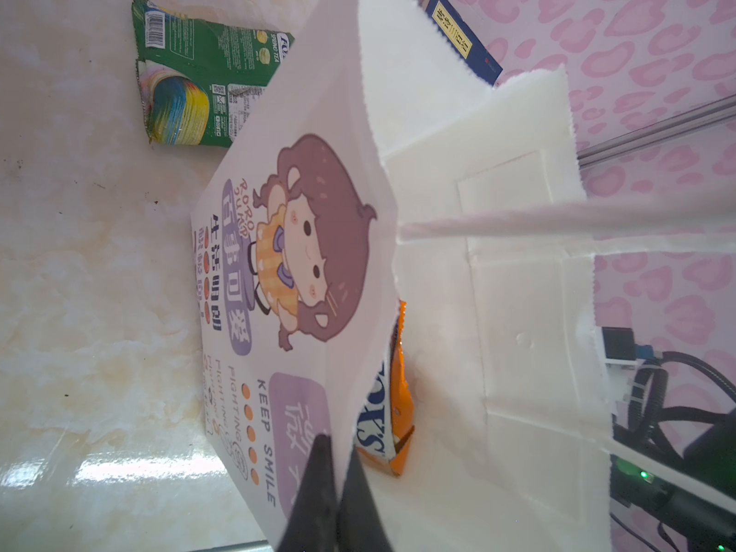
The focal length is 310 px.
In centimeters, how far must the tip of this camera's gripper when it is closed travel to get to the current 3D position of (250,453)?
8.5

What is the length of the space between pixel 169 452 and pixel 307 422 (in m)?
0.250

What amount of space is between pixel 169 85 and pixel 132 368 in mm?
240

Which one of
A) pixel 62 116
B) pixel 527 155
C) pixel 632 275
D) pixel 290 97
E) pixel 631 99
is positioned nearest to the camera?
pixel 290 97

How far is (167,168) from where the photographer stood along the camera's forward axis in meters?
0.276

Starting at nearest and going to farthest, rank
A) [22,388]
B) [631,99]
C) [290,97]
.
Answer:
[290,97] → [22,388] → [631,99]

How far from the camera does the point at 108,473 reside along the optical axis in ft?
0.765

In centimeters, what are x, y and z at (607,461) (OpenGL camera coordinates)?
(12.3, -9.1, -17.8)

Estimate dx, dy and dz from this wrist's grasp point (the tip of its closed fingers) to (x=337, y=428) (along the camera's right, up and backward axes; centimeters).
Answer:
(0.4, 1.1, 0.8)

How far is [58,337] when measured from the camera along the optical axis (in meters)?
0.219

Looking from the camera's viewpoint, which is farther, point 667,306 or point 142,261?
point 667,306

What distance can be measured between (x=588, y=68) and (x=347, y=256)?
30.70 inches

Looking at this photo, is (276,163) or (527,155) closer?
(276,163)

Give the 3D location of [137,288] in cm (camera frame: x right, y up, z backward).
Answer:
(-20.8, -1.1, -25.5)

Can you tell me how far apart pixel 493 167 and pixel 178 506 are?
1.167ft

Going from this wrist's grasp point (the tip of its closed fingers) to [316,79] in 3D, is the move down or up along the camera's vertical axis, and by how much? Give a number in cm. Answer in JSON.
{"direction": "up", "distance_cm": 10.3}

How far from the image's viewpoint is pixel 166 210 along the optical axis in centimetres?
27.3

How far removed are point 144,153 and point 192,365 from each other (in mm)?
192

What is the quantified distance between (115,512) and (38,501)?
0.177 feet

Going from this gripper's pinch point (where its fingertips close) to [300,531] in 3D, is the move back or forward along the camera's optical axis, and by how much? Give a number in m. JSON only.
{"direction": "back", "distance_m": 0.034}

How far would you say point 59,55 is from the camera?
23.2 centimetres

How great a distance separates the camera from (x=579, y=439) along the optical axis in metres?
0.185

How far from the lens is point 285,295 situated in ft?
0.367

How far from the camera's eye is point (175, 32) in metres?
0.270

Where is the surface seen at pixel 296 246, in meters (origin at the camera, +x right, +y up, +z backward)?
(-0.025, 0.009, -0.104)

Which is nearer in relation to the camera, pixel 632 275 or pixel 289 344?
pixel 289 344

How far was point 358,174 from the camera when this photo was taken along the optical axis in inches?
3.02
